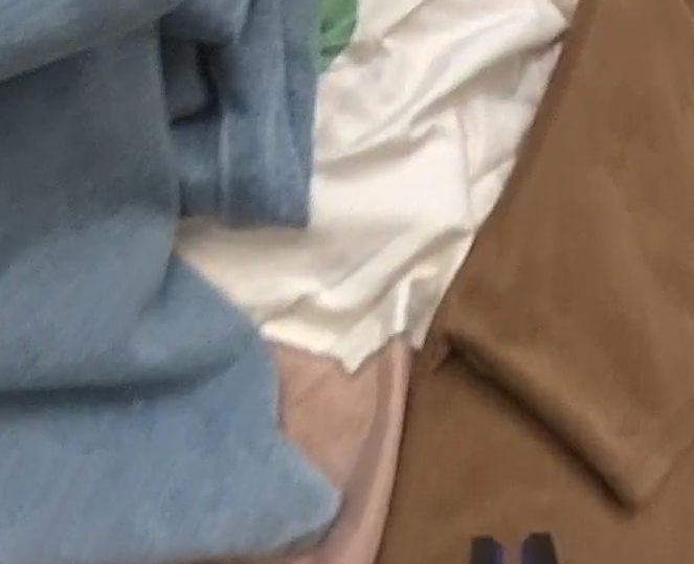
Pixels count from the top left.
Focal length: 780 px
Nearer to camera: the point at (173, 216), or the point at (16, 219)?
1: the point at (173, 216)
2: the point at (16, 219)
2
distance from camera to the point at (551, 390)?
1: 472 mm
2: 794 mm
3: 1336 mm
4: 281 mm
4
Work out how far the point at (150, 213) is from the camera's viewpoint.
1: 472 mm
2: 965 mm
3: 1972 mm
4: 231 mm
4
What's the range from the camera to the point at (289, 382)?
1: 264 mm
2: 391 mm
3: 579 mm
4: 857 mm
1
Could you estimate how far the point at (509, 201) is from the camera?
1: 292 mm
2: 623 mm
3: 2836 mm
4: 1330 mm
1
